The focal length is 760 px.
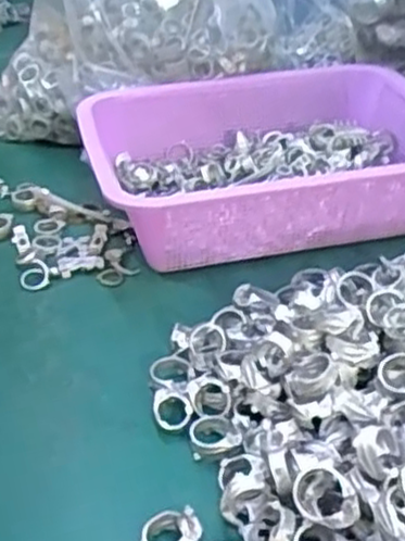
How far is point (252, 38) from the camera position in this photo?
0.742m

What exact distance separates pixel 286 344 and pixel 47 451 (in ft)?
0.495

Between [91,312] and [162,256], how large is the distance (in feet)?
0.221

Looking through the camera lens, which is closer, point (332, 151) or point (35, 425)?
point (35, 425)

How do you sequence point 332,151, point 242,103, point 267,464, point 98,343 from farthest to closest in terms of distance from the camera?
point 242,103 → point 332,151 → point 98,343 → point 267,464

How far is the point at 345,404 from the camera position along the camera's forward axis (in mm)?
413

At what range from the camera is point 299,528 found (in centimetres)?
36.3

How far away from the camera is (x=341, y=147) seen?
65.3 centimetres

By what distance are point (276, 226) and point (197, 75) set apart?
200mm

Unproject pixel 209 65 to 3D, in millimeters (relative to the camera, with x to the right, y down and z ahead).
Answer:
(6, -192, 711)

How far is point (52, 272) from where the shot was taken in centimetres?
58.5

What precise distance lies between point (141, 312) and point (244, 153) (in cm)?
21.2

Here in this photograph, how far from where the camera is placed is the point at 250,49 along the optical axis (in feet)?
2.406

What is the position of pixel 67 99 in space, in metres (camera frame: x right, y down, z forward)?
(-0.132, -0.168, 0.743)

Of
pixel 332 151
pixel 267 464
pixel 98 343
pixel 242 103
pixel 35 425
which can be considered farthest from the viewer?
pixel 242 103

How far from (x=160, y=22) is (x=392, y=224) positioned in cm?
32.1

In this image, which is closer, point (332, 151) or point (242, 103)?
point (332, 151)

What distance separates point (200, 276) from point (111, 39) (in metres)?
0.288

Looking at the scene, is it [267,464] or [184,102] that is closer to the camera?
[267,464]

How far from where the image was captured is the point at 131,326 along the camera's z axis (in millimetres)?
537

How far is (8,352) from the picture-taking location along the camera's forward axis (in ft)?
1.677

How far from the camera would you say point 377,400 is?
1.394 ft

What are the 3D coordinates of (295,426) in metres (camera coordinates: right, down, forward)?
(0.050, 0.084, 0.418)
